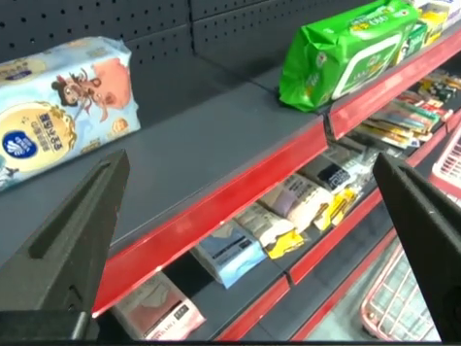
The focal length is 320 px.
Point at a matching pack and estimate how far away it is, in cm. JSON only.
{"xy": [26, 119], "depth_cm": 32.1}
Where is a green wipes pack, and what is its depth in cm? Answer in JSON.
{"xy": [352, 50], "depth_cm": 38.0}
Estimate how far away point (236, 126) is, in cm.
42.4
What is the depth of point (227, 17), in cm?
64.3
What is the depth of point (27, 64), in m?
0.334
